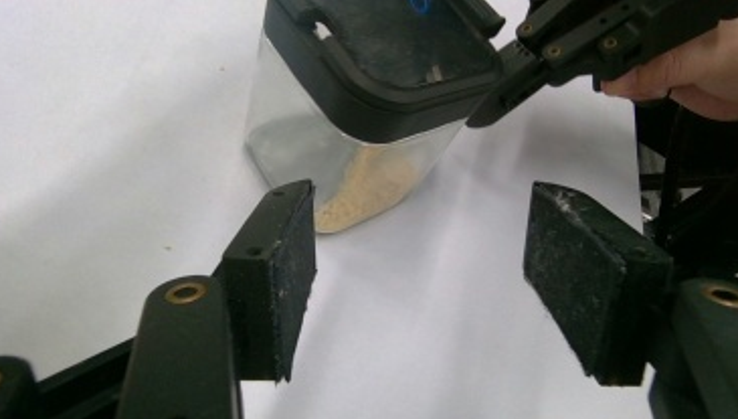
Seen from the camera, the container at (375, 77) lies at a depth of 134 millimeters.
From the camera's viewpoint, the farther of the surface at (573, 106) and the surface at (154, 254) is the surface at (573, 106).
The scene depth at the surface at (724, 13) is 180 millimeters.
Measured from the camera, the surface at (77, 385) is 63 millimeters away.
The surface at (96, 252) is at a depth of 165 millimeters.
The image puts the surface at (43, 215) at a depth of 166 millimeters.
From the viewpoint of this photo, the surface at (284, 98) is 168 millimeters away.
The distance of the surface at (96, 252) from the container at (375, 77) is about 122 millimeters.
